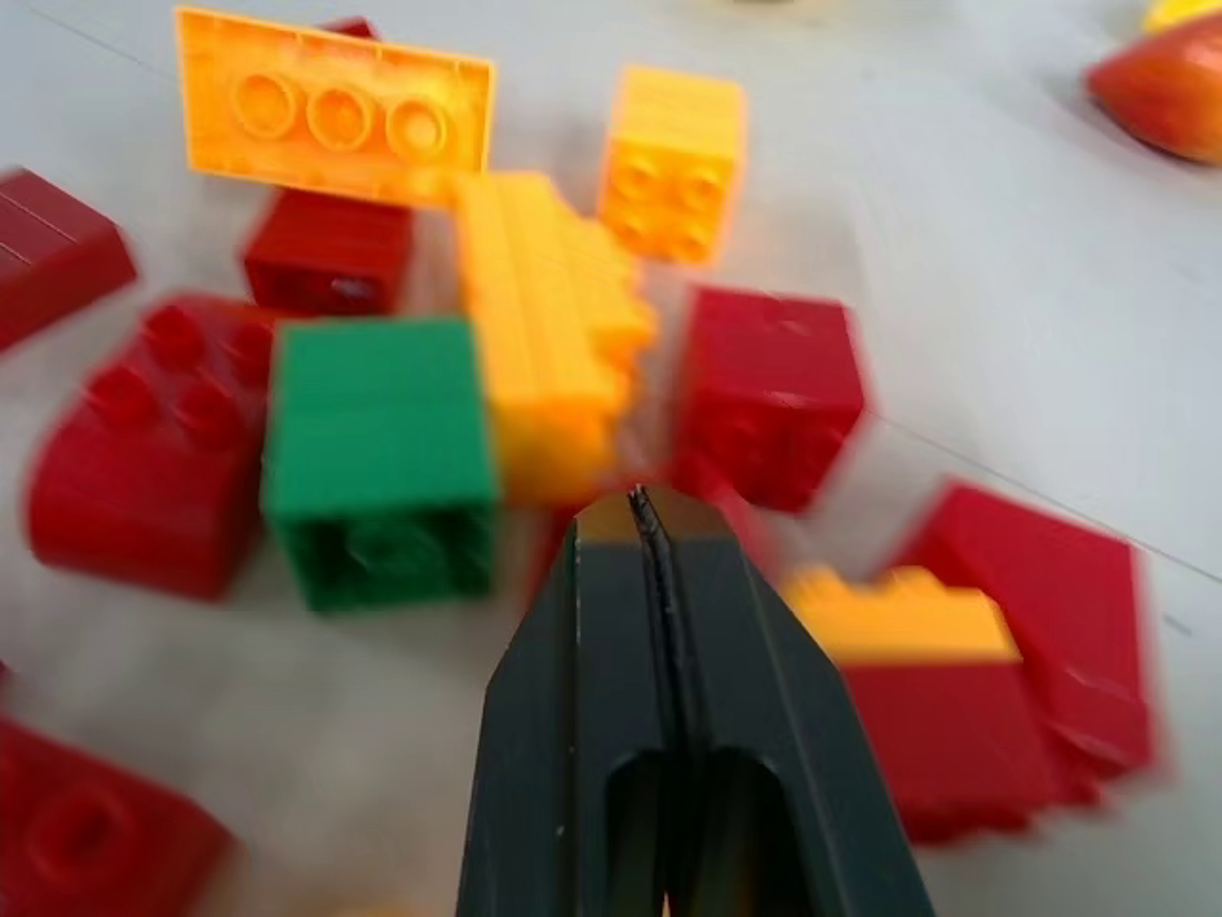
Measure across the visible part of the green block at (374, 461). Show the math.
Actual span ~ 2.9 cm
Edge pixels: (264, 475), (490, 447)
Span in the image = sqrt((490 - 264)**2 + (475 - 447)**2) = 228 px
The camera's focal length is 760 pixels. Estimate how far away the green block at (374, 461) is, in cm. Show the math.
Depth = focal length * actual span / span in the image = 760 * 2.9 / 228 = 9.7 cm
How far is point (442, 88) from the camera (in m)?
0.14
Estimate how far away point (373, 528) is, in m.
0.10
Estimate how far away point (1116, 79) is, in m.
0.25
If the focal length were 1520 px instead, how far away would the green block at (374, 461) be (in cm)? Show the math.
Depth = focal length * actual span / span in the image = 1520 * 2.9 / 228 = 19.3 cm
